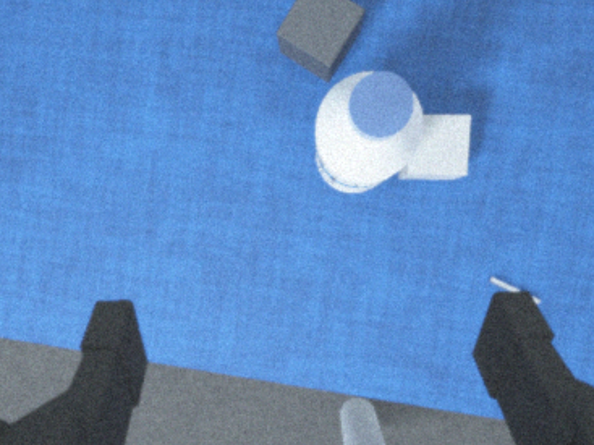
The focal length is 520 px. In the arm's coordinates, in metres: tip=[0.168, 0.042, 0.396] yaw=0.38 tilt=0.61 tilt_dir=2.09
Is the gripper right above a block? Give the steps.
Block: at (441, 149)
Going straight down, the gripper lands at: (315, 254)
Offset right in the image ~ 0.091 m
Offset up in the image ~ 0.078 m
Image right, in the arm's axes = (cos(yaw), sin(yaw)) = (cos(0.38), sin(0.38)) = (0.929, 0.371)
Image up, in the arm's axes = (-sin(yaw), cos(yaw)) = (-0.371, 0.929)
Move = offset right * image right + offset up * image up = 0.091 * (0.929, 0.371) + 0.078 * (-0.371, 0.929) = (0.056, 0.106) m
Target = tip + move = (0.168, 0.042) + (0.056, 0.106) = (0.224, 0.148) m
Length of the move = sqrt(0.056**2 + 0.106**2) = 0.120 m
Lined up (within 0.02 m)? 0.120 >= 0.02, so no
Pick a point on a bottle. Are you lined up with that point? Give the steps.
Bottle: at (371, 120)
Going straight down, the gripper lands at: (315, 254)
Offset right in the image ~ 0.027 m
Offset up in the image ~ 0.074 m
Image right, in the arm's axes = (cos(yaw), sin(yaw)) = (cos(0.38), sin(0.38)) = (0.929, 0.371)
Image up, in the arm's axes = (-sin(yaw), cos(yaw)) = (-0.371, 0.929)
Move = offset right * image right + offset up * image up = 0.027 * (0.929, 0.371) + 0.074 * (-0.371, 0.929) = (-0.002, 0.079) m
Target = tip + move = (0.168, 0.042) + (-0.002, 0.079) = (0.166, 0.121) m
Length of the move = sqrt((-0.002)**2 + 0.079**2) = 0.079 m
Lined up (within 0.02 m)? 0.079 >= 0.02, so no
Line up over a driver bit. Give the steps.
Driver bit: at (509, 287)
Going straight down, the gripper lands at: (315, 254)
Offset right in the image ~ 0.155 m
Offset up in the image ~ -0.028 m
Image right, in the arm's axes = (cos(yaw), sin(yaw)) = (cos(0.38), sin(0.38)) = (0.929, 0.371)
Image up, in the arm's axes = (-sin(yaw), cos(yaw)) = (-0.371, 0.929)
Move = offset right * image right + offset up * image up = 0.155 * (0.929, 0.371) + (-0.028) * (-0.371, 0.929) = (0.154, 0.031) m
Target = tip + move = (0.168, 0.042) + (0.154, 0.031) = (0.322, 0.073) m
Length of the move = sqrt(0.154**2 + 0.031**2) = 0.157 m
Lined up already (within 0.02 m)? 0.157 >= 0.02, so no
